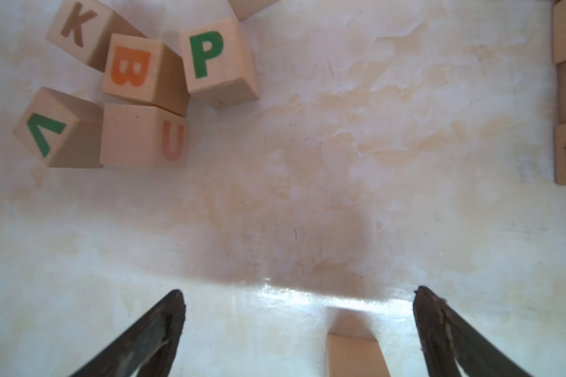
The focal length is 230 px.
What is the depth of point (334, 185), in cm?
13.2
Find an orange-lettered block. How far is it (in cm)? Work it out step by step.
Position in the image: (145, 136)
Endpoints: (143, 166), (146, 105)
Size in pixels = √((146 − 143)² + (166 − 105)²) = 61 px
Actual size ≈ 2.8 cm
Depth = focal length × actual size / size in pixels = 230 × 2.8 / 61 = 10.6 cm
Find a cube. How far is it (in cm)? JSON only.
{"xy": [217, 53], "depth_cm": 10.9}
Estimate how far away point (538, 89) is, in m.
0.12
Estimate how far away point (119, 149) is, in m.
0.11
